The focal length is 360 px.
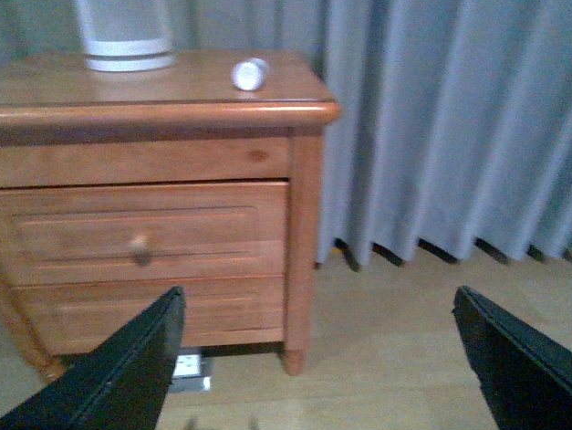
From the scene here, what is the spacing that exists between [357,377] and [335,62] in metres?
0.599

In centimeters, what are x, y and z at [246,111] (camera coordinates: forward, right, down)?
(39.0, -4.2, -11.1)

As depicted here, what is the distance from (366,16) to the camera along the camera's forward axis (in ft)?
2.227

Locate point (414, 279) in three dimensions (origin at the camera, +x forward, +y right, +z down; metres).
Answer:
(0.919, 0.327, 0.165)

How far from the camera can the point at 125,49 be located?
52.2 centimetres

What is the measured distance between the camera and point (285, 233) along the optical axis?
49.2cm

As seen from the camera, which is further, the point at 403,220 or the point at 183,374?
the point at 403,220

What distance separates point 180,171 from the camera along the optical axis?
43.1 centimetres

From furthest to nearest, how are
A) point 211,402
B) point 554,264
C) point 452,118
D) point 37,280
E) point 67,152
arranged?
point 554,264 → point 452,118 → point 211,402 → point 37,280 → point 67,152

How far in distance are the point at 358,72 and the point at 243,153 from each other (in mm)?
421

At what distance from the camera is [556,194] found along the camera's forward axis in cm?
88.4

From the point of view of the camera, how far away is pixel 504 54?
72.5 cm

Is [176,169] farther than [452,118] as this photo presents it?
No

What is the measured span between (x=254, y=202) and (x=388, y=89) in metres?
0.404

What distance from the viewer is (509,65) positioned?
2.370 ft

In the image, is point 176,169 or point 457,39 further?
point 457,39

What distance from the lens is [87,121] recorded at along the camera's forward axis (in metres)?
0.382

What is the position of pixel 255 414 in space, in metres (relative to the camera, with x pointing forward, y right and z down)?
(0.621, -0.052, 0.343)

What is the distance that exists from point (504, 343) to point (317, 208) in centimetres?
39.6

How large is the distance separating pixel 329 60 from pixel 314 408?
0.634 meters

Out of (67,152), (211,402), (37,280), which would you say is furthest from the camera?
(211,402)

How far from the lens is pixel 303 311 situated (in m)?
0.574

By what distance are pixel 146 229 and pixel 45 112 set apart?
0.171m
